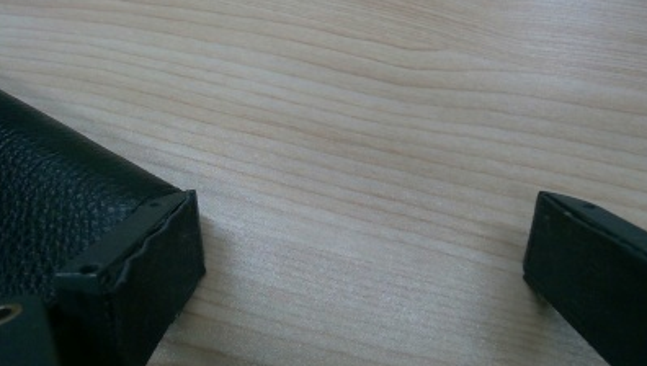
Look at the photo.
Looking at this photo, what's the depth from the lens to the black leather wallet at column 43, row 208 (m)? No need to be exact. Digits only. 0.08
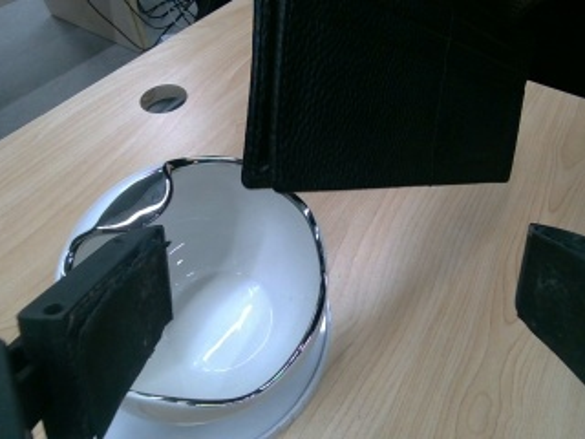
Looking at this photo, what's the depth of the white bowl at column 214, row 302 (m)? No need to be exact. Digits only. 0.26
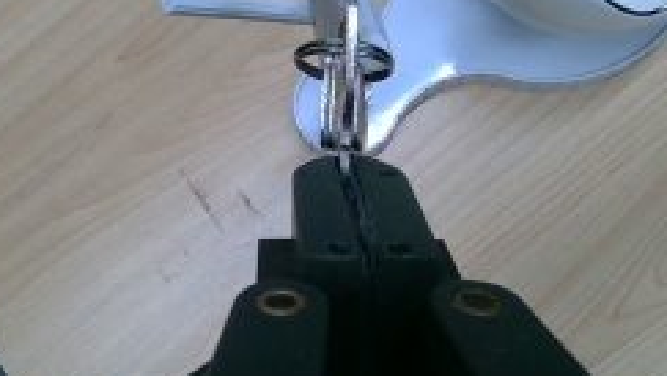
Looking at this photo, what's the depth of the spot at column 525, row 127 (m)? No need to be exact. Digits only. 0.33
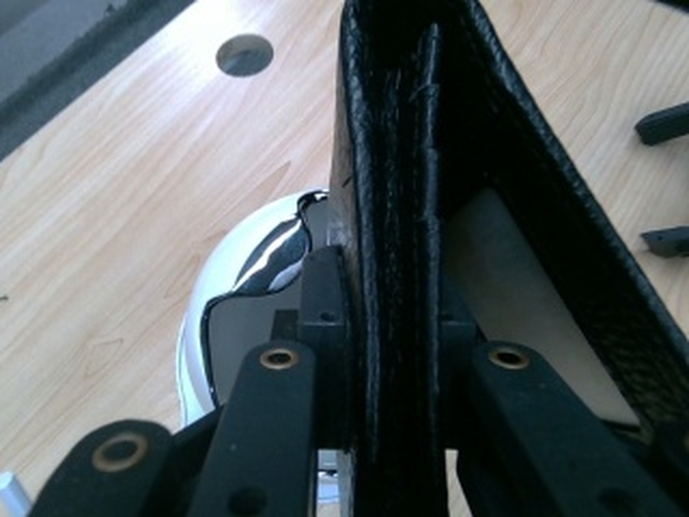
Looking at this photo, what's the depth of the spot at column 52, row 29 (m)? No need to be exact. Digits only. 1.19
